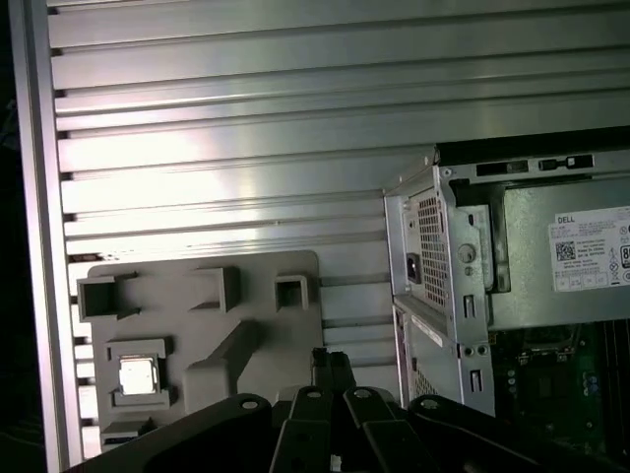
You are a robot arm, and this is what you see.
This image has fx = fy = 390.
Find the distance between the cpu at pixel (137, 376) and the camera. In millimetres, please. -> 354 mm
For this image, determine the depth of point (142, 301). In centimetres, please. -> 36.7 cm
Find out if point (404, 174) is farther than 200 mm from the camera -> Yes
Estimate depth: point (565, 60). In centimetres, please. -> 35.9 cm
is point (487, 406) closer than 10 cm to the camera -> No
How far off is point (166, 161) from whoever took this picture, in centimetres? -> 37.1 cm
